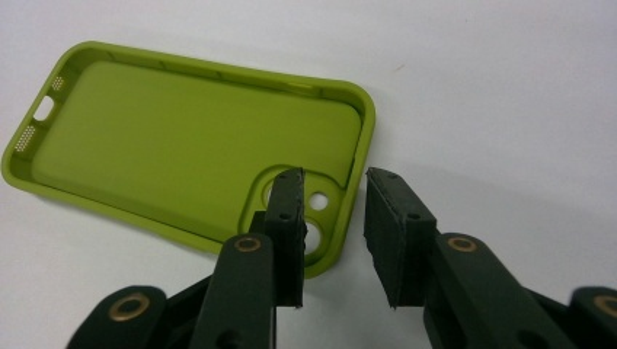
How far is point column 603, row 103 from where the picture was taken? The depth is 4.7 inches.
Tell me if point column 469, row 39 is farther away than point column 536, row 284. Yes
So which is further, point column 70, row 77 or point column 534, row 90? The more distant is point column 70, row 77.
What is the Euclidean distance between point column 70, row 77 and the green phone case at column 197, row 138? About 3.1 inches apart.
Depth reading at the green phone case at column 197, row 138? It's roughly 5.4 inches from the lens.
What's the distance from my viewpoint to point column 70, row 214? About 5.5 inches.
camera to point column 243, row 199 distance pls Roughly 5.0 inches from the viewpoint.
